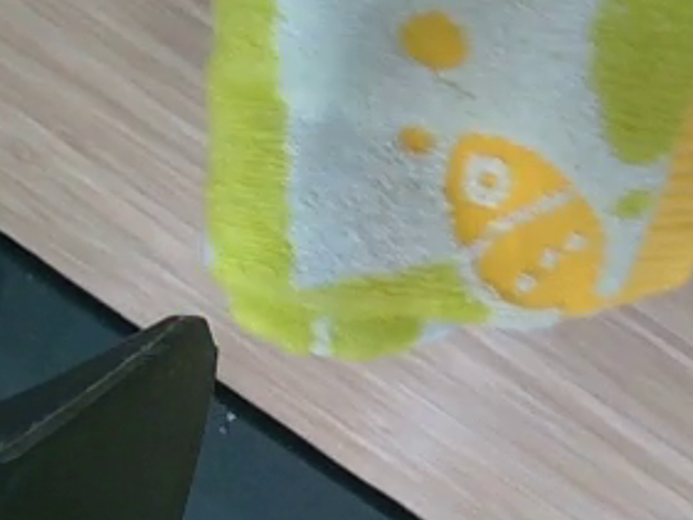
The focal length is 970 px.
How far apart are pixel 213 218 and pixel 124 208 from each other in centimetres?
9.9

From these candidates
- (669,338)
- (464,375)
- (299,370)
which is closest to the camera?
(669,338)

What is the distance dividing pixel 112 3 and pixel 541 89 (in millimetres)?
133

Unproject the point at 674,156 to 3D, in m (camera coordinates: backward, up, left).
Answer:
(-0.162, 0.018, -0.057)

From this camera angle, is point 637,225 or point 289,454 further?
point 289,454

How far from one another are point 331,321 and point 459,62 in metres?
0.058

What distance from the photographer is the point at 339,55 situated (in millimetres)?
160

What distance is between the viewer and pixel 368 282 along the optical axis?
7.23 inches

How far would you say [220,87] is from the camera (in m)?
0.173

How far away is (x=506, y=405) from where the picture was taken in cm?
25.4

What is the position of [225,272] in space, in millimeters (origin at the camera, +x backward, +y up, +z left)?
(-191, -2, 23)

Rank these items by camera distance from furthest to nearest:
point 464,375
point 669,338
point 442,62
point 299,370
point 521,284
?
point 299,370
point 464,375
point 669,338
point 521,284
point 442,62

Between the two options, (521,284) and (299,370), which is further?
(299,370)

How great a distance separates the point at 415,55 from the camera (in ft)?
0.518

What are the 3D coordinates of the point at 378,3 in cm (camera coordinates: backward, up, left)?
(-15.2, 4.1, -0.5)

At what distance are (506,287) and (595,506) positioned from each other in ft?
0.342

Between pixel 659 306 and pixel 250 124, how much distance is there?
0.358 feet

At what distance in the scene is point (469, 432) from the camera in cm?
26.4

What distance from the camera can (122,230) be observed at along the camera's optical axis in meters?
0.284

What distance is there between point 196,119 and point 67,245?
0.067 m

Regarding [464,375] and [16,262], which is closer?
[464,375]

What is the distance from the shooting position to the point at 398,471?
0.282 metres

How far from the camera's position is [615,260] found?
6.94 inches
